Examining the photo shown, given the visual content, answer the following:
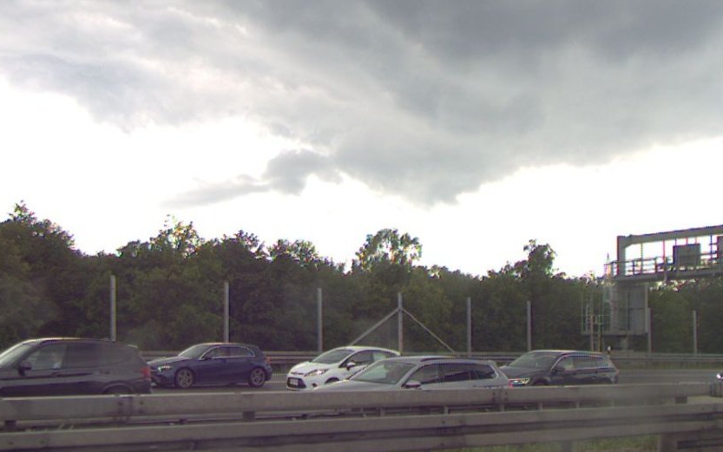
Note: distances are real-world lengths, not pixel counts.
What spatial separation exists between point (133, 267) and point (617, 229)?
35580 mm

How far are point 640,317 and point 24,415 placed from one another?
186 ft

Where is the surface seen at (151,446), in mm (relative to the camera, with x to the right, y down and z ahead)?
(-1603, 1604, 6247)

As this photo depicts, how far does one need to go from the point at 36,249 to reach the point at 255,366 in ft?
175

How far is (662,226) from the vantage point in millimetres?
57095

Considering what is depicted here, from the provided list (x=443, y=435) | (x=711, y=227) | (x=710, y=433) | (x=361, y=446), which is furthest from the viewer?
(x=711, y=227)

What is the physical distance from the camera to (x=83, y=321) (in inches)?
2788

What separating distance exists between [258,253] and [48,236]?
19.1 meters

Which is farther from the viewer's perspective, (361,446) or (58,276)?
(58,276)

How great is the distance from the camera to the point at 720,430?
1100 cm

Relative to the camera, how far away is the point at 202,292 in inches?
2677

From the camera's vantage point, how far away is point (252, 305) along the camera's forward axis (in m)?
75.3

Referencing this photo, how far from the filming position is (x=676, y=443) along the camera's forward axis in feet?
34.3

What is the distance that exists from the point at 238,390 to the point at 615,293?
5516 centimetres

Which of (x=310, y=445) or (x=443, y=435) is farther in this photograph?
(x=443, y=435)

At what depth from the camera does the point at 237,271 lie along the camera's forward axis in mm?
76447

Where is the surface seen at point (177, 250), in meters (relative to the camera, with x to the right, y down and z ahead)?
(-16.26, 2.00, 73.93)

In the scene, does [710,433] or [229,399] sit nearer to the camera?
[229,399]

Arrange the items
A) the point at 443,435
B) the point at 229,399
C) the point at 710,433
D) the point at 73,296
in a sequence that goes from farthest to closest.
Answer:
1. the point at 73,296
2. the point at 710,433
3. the point at 443,435
4. the point at 229,399

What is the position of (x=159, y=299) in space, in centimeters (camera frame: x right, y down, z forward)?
(-1651, 565, 6778)

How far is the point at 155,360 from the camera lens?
1709cm

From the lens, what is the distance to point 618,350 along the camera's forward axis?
54236mm

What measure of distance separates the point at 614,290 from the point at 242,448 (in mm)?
55380
